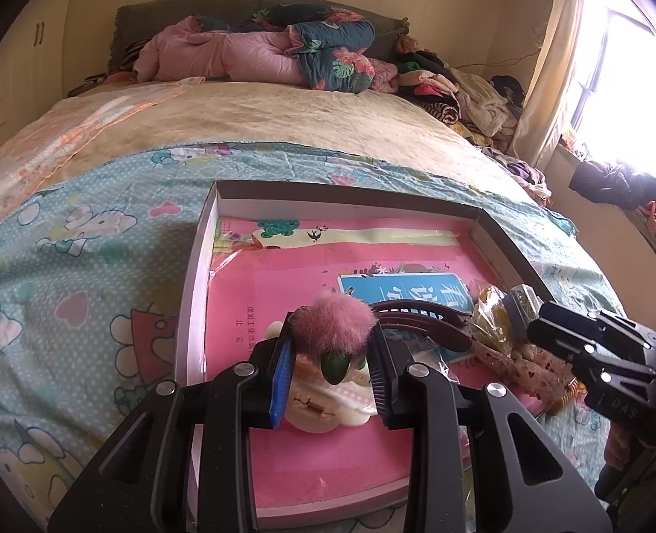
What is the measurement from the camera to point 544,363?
0.139 metres

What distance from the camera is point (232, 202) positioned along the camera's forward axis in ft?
0.693

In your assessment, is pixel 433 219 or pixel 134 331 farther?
pixel 433 219

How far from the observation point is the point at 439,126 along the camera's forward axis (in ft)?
2.796

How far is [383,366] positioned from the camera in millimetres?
83

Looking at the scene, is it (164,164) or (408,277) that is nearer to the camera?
(408,277)

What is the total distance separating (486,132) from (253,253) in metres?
1.763

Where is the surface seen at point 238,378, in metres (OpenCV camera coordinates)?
(-0.028, 0.035, 0.074)

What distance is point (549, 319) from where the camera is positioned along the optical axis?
146 mm

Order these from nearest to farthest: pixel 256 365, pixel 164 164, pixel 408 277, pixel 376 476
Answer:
1. pixel 256 365
2. pixel 376 476
3. pixel 408 277
4. pixel 164 164

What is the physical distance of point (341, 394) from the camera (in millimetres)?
111

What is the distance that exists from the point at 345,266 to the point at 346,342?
0.116 metres

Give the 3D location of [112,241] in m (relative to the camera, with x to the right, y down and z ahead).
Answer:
(-0.169, -0.018, 0.155)

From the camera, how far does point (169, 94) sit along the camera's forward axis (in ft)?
1.853

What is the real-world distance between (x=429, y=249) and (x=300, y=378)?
192 mm

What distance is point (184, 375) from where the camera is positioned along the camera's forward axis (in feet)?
0.321

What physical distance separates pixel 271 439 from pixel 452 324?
133mm

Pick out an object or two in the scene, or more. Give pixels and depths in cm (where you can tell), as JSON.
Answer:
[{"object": "shallow white cardboard box lid", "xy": [194, 285], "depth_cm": 13.6}, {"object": "turquoise cartoon-print sheet", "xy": [96, 242]}, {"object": "fluffy pink pompom hair ornament", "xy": [335, 327], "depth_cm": 9.8}, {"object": "bright curtained window", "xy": [620, 71]}, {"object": "wide bed", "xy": [288, 127], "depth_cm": 42.4}]
